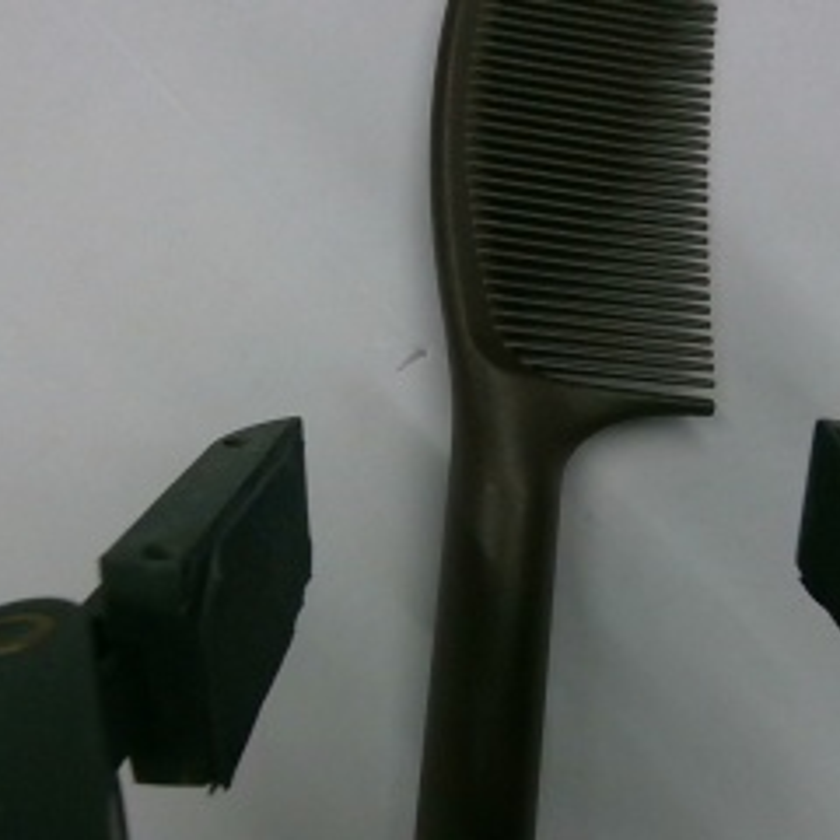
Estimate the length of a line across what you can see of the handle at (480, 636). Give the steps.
Real size ≈ 1.8 cm
Edge pixels: (440, 633), (548, 642)
Size in pixels = sqrt((548 - 440)^2 + (642 - 633)^2) = 108 px
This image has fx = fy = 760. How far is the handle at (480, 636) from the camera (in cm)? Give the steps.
Depth = focal length * real size / size in pixels = 760 * 1.8 / 108 = 12.7 cm
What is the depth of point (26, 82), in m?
0.138
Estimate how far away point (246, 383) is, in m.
0.135
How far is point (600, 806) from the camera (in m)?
0.130
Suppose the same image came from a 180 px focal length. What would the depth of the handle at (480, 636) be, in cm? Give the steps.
Depth = focal length * real size / size in pixels = 180 * 1.8 / 108 = 3.0 cm
